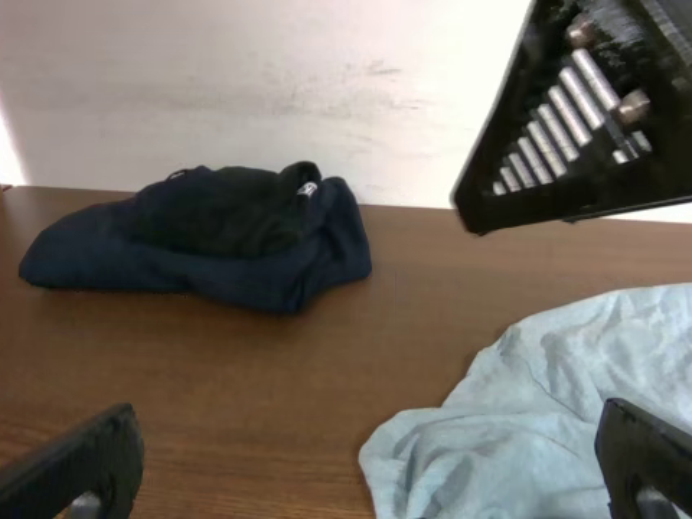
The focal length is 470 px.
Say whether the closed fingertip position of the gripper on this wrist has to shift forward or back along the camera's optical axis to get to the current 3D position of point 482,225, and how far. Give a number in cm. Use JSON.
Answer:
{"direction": "forward", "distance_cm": 4.5}

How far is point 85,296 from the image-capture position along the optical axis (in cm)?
44.0

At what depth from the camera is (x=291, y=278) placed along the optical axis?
0.403 m

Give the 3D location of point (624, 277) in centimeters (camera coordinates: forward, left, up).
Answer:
(46.1, -28.6, -1.9)

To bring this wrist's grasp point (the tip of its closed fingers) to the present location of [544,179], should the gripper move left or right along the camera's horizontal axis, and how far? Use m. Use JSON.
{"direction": "right", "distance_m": 0.047}

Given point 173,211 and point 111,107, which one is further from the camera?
point 111,107

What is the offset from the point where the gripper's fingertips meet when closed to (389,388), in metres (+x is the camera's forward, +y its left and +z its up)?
(0.239, -0.027, -0.059)

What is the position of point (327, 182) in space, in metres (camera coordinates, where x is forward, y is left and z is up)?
(0.559, 0.021, 0.091)

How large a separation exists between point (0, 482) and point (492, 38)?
56.6 centimetres

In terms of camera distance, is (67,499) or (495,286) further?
(495,286)

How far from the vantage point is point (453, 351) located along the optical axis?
368 millimetres

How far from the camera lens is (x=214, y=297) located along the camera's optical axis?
0.416m

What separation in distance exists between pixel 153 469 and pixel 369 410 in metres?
0.136

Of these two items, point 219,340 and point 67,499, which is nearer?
point 67,499

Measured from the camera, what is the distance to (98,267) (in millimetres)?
424

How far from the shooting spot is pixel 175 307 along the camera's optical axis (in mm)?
423

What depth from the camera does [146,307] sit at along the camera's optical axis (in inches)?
16.65

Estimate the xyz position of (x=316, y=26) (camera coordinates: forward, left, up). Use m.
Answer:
(0.534, 0.033, 0.265)

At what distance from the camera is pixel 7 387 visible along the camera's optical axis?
34.1 cm

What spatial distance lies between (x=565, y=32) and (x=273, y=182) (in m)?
0.449

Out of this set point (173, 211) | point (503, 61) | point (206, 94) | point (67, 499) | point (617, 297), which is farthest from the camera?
point (206, 94)

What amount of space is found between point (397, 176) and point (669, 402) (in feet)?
1.297

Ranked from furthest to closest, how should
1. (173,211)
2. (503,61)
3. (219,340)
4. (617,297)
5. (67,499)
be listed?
1. (503,61)
2. (173,211)
3. (617,297)
4. (219,340)
5. (67,499)

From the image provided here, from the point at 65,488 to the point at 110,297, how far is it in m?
0.400

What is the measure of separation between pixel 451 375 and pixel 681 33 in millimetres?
292

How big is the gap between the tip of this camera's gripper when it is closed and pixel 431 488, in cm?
18.6

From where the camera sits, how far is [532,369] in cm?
34.0
